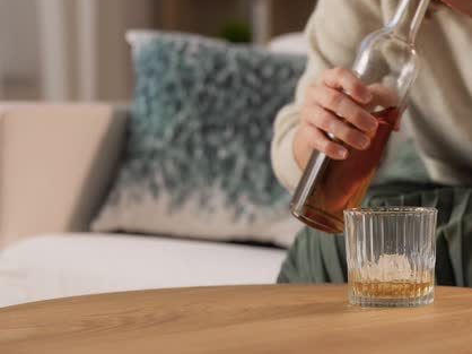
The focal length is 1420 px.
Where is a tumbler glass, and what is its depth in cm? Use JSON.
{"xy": [391, 256], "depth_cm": 136.2}
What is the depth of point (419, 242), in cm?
136.1
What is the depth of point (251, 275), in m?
2.148
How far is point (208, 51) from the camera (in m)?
2.718
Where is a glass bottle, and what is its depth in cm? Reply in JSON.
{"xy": [392, 85], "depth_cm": 154.7}
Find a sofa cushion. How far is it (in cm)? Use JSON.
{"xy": [203, 143], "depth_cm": 264.8}
